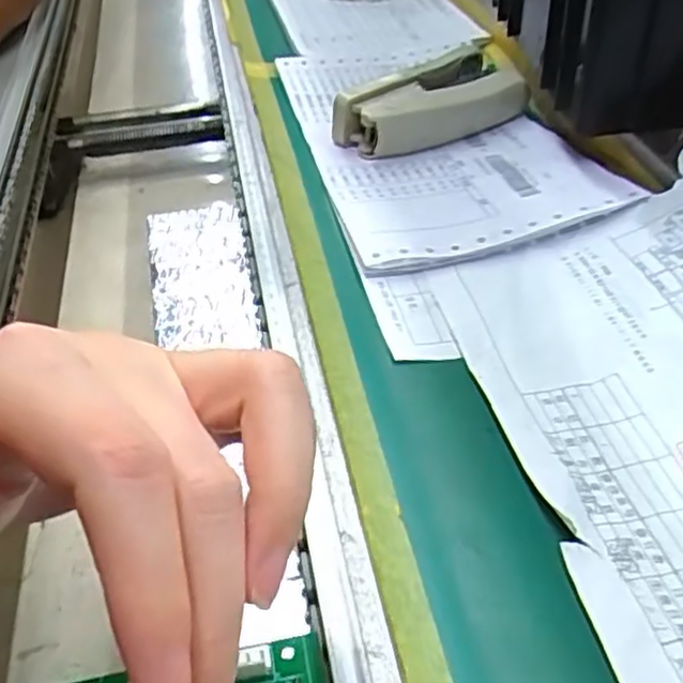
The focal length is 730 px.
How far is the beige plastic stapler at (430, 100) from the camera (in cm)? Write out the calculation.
Opposite edges: (333, 142), (518, 71)
True span: about 11.9 cm
Span in pixels = sqrt((518 - 333)^2 + (142 - 71)^2) = 198 px
Depth = focal length * true span / span in pixels = 730 * 11.9 / 198 = 43.9 cm
